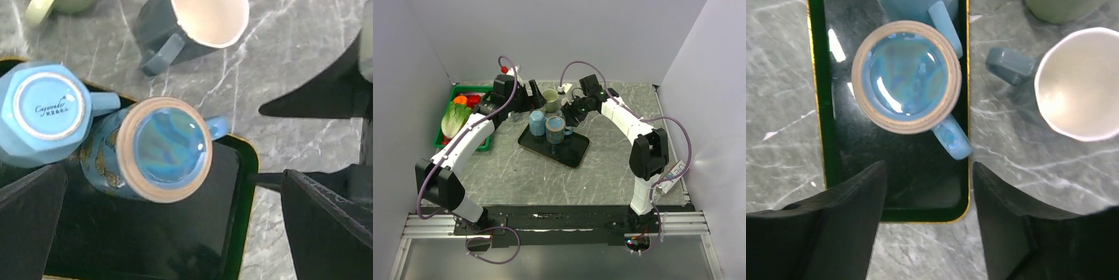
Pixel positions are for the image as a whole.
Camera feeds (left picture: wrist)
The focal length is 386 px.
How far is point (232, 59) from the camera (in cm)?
48.9
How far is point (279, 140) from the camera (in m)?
0.515
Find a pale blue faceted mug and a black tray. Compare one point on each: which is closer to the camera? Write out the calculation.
Pale blue faceted mug: at (40, 112), depth: about 26.1 cm
Black tray: at (168, 254), depth: about 41.8 cm
Comparison: 26.1 < 41.8
Closer: pale blue faceted mug
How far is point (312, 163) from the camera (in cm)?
54.2
